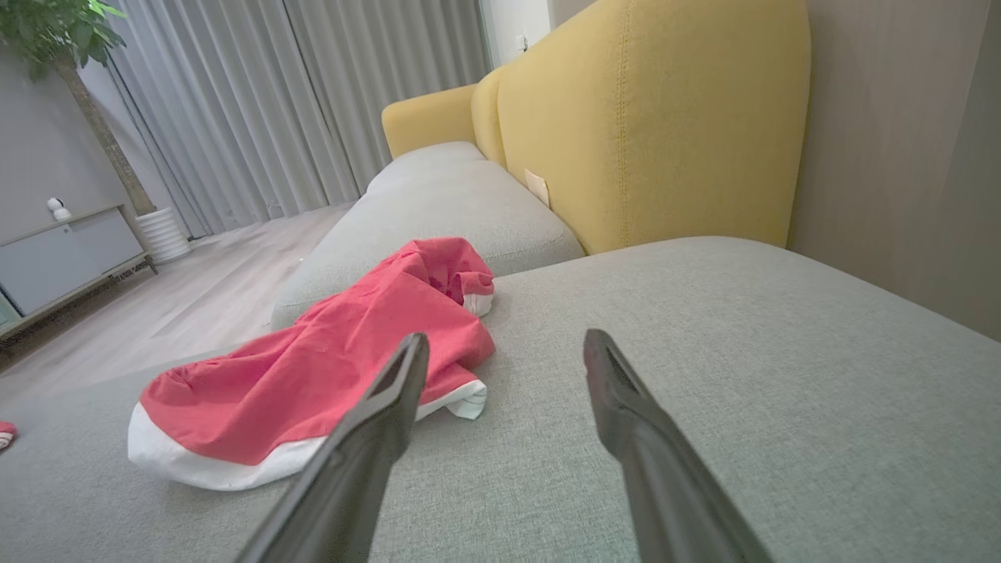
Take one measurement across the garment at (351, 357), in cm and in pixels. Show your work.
Real size ≈ 23.5 cm
Edge pixels: (129, 428), (478, 318)
Apparent size = √((478 − 129)² + (428 − 318)²) = 366 px
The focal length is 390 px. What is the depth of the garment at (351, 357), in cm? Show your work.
Distance = focal length × real size ÷ apparent size = 390 × 23.5 ÷ 366 = 25.0 cm
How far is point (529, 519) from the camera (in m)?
0.185
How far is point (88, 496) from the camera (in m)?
0.245
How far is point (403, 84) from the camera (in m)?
3.195
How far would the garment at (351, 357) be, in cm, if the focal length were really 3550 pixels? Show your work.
Distance = focal length × real size ÷ apparent size = 3550 × 23.5 ÷ 366 = 227.9 cm
